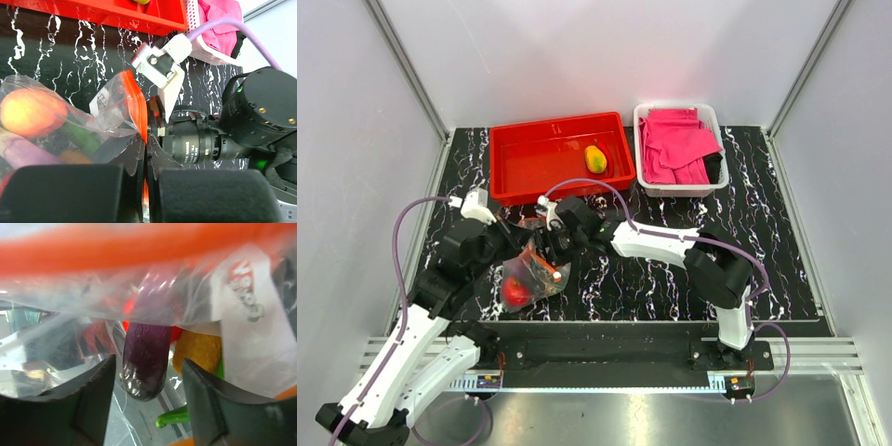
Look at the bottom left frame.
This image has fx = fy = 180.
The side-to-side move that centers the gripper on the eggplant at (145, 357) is 0.1 inches left.
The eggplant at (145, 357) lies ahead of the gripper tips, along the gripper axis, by 0.3 inches.
